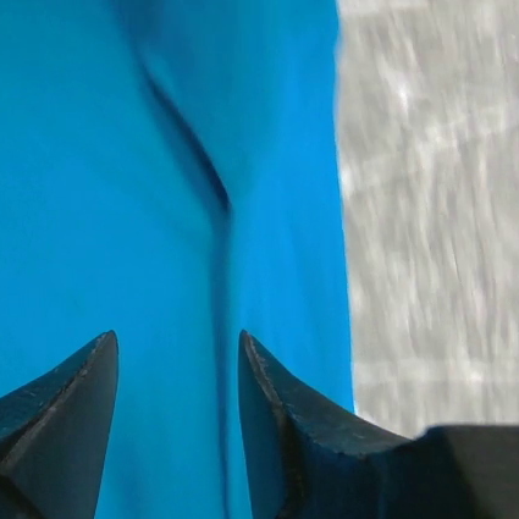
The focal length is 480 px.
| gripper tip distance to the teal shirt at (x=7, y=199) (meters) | 0.140 |
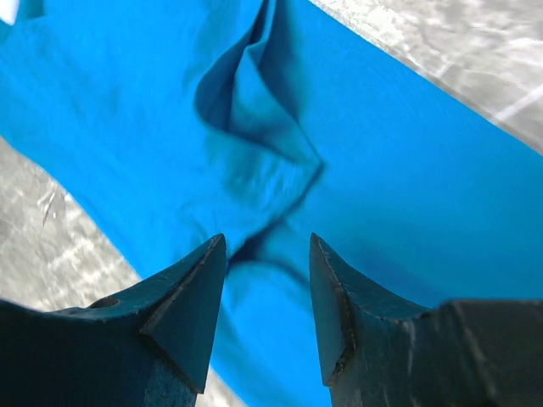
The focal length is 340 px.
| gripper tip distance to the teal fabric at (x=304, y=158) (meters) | 0.054 |
